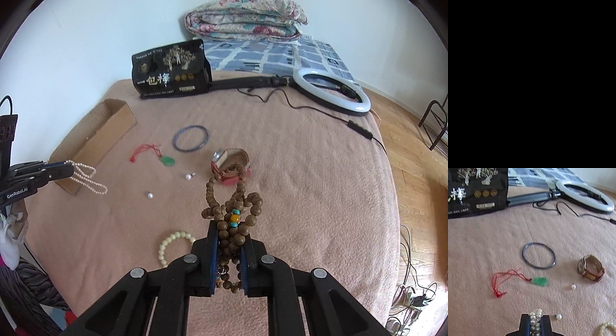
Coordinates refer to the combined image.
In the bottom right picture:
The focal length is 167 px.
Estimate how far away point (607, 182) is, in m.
1.708
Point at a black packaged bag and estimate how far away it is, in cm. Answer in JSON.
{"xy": [460, 188], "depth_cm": 32.2}
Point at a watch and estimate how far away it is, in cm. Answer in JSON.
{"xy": [590, 268], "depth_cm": 34.7}
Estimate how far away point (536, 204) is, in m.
0.467
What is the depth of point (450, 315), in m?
0.223
